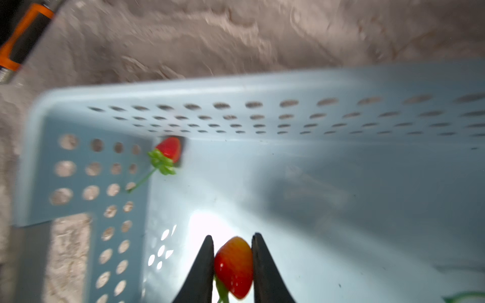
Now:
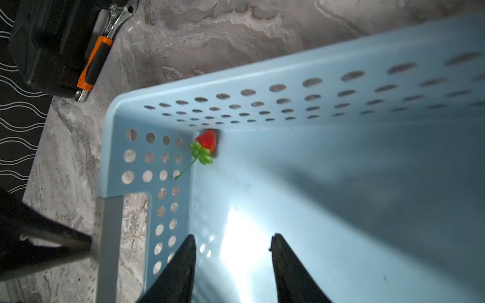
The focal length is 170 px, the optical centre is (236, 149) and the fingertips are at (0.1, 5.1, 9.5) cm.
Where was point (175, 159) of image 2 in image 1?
[129, 170]
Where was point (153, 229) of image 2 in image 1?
[97, 256]
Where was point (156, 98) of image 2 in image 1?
[107, 101]
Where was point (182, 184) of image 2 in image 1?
[138, 198]
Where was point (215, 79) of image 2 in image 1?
[184, 88]
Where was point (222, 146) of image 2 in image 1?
[187, 155]
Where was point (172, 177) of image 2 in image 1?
[124, 191]
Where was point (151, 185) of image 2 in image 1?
[96, 203]
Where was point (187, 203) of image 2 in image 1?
[143, 220]
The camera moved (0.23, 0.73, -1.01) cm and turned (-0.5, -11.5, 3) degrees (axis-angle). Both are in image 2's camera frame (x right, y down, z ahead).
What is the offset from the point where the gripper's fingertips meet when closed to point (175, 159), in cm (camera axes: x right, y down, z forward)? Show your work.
Same point in image 1: (129, 170)
Lens distortion: small, but non-square pixels can throw off triangulation
Depth ≈ 16.2 cm
Right of the camera = (x − centre x) × depth / focal length = (175 − 236) × 16.2 / 170 = -5.8 cm
Down from the camera = (y − centre y) × depth / focal length = (159 − 149) × 16.2 / 170 = 1.0 cm
Offset = (right, down, depth) − fingertips = (-5.8, 1.0, 16.2) − (0.1, 5.1, 9.5) = (-5.9, -4.1, 6.7) cm
Between the fingers? no
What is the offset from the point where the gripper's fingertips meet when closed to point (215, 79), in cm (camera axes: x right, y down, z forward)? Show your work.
Same point in image 1: (184, 88)
Lens distortion: small, but non-square pixels can throw off triangulation
Depth ≈ 8.2 cm
Right of the camera ≈ -1.0 cm
Down from the camera ≈ -3.1 cm
Offset = (right, down, depth) − fingertips = (-1.0, -3.1, 8.2) − (0.1, 5.1, 9.5) = (-1.1, -8.2, -1.3) cm
Between the fingers? no
